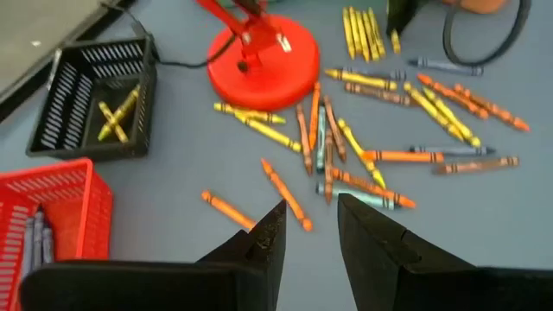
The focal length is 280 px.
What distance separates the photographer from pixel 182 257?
11.03 inches

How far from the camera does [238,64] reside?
1.068ft

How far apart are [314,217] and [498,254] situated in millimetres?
178

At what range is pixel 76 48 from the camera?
344 millimetres

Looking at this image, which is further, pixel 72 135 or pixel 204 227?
pixel 72 135

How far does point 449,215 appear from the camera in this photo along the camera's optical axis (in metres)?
0.282

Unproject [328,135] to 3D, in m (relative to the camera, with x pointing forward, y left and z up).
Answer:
(0.322, -0.057, 0.027)

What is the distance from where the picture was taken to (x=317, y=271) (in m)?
0.268

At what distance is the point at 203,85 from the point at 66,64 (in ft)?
0.544

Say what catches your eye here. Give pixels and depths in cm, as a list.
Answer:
- black basket [91, 99]: 36.7 cm

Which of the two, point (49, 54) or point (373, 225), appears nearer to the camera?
point (373, 225)

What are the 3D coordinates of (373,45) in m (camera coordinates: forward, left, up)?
(0.378, -0.128, 0.153)

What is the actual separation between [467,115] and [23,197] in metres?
0.505

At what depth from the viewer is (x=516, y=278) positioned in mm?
34

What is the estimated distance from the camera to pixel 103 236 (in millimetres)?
276

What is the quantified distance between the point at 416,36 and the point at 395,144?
0.589ft

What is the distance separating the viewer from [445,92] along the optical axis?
33.9 centimetres

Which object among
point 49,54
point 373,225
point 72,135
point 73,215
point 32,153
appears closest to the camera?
point 373,225
